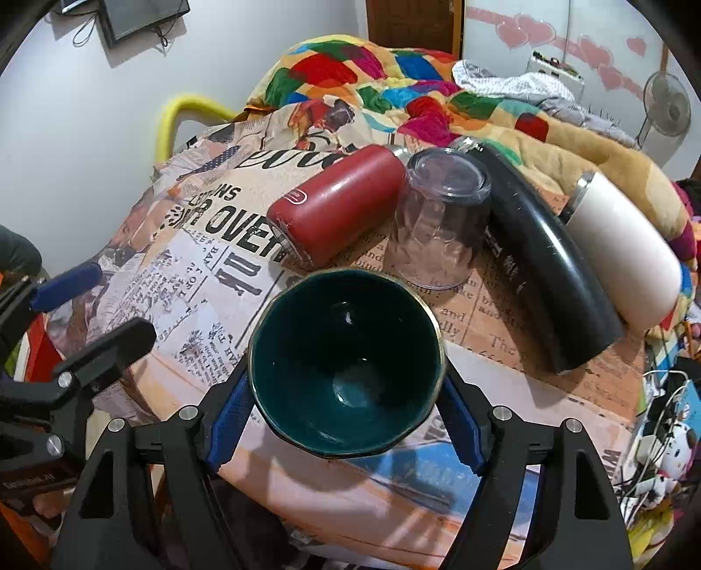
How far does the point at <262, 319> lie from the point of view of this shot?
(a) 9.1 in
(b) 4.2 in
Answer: (b)
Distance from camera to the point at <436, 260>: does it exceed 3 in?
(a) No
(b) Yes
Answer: (b)
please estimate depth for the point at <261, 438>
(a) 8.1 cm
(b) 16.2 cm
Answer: (b)
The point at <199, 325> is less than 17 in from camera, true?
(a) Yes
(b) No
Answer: (a)
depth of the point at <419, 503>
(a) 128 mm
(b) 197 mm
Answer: (a)
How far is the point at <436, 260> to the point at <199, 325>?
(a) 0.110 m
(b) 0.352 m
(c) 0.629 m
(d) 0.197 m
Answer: (d)
